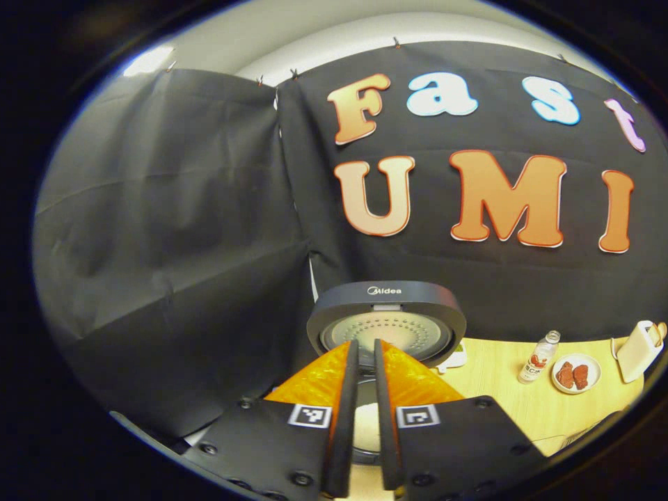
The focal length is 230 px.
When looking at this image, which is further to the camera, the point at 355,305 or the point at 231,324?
the point at 231,324

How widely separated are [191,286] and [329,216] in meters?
0.639

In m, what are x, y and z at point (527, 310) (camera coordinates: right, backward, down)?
(0.567, -0.453, 0.208)

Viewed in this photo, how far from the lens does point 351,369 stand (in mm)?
102

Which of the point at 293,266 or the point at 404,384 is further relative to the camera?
the point at 293,266

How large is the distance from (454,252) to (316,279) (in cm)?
70.2

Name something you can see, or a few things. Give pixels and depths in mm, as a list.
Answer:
- rice cooker (385, 327): 272 mm

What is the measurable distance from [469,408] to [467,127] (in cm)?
70.2

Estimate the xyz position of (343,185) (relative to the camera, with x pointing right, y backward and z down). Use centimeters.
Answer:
(3.2, -83.1, -28.7)

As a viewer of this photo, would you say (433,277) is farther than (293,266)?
No

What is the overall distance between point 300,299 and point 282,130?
94.7 centimetres

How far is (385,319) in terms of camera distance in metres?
0.262

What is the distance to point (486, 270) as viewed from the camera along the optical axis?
536 mm

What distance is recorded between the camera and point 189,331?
1.800 ft

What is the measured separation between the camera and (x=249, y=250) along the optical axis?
786 millimetres

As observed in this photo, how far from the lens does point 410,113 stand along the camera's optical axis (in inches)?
21.95

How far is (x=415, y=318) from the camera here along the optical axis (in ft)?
0.811

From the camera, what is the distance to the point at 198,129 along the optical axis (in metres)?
0.592
